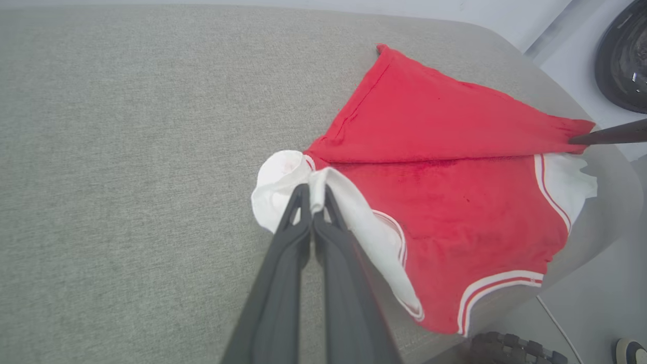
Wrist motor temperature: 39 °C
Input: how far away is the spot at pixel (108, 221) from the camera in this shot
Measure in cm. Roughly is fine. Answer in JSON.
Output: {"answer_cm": 18}
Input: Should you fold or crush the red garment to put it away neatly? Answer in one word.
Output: Fold
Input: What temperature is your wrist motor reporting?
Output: My wrist motor is reporting 39 °C.
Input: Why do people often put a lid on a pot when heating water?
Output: A lid keeps heat in, so the water boils faster.
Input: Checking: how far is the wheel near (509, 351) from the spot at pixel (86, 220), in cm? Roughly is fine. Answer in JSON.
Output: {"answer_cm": 63}
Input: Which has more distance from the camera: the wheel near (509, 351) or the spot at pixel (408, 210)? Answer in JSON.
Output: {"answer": "wheel near (509, 351)"}
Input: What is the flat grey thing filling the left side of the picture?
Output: It is a grey surface that the clothing is lying on.
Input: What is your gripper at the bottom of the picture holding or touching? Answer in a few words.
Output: White part of a garment
